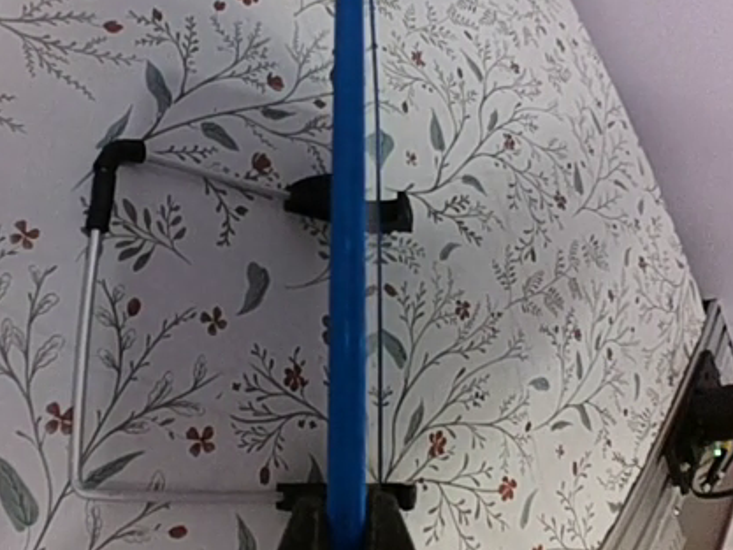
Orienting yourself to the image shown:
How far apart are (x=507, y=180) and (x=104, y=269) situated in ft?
1.026

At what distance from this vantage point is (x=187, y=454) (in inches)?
9.58

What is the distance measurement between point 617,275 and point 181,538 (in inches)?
17.91

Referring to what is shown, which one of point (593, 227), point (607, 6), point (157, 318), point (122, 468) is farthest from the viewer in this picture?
point (607, 6)

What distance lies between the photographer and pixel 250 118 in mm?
304

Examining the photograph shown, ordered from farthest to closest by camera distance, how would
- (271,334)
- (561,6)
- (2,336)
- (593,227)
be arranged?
(561,6), (593,227), (271,334), (2,336)

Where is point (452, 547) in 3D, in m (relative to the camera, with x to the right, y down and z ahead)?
(0.051, 0.161, 0.329)

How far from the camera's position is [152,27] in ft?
0.901

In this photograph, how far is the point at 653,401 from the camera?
1.763 feet

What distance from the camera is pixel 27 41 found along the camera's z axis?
0.749 ft

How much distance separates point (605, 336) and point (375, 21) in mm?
325

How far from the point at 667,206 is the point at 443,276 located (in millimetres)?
511

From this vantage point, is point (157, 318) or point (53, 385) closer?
point (53, 385)

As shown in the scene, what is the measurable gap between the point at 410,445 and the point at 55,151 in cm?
23.6

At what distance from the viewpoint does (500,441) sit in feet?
1.231

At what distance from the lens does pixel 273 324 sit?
28.6cm

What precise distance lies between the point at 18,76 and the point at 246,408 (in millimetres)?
183

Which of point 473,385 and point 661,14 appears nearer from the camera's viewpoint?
point 473,385

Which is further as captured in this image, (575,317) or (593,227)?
(593,227)

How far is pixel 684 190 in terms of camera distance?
0.707 meters

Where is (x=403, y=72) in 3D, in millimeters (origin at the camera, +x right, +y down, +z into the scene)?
(26, -139, 397)

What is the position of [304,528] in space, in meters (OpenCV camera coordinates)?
(-0.009, 0.037, 0.083)

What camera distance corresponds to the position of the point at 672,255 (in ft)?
2.156
